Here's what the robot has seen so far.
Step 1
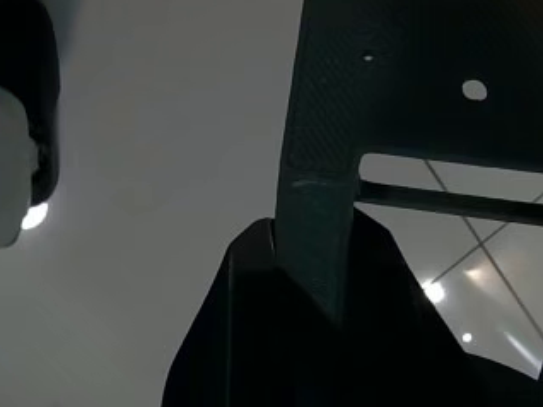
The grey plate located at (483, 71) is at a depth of 7.5 centimetres.
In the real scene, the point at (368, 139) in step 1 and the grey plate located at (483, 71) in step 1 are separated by 1.5 centimetres, point to point.
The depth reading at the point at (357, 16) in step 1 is 7.7 centimetres.
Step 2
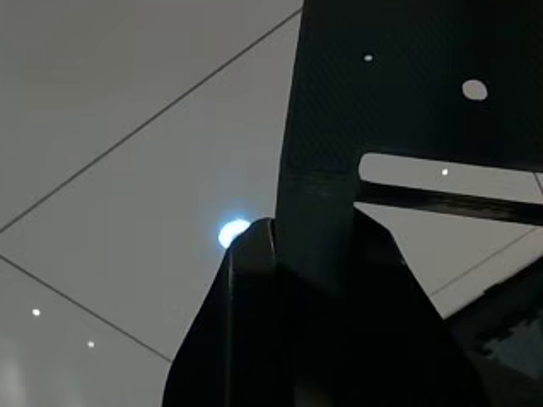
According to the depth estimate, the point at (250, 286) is 8.7 centimetres from the camera.
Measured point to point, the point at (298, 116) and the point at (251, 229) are 2.0 centimetres apart.
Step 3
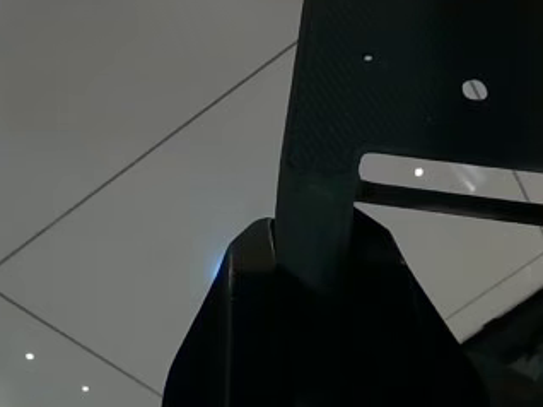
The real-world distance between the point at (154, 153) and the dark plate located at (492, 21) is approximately 67.4 centimetres.
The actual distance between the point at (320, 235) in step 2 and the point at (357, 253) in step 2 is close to 0.6 centimetres.
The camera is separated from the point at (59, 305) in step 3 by 84.3 centimetres.
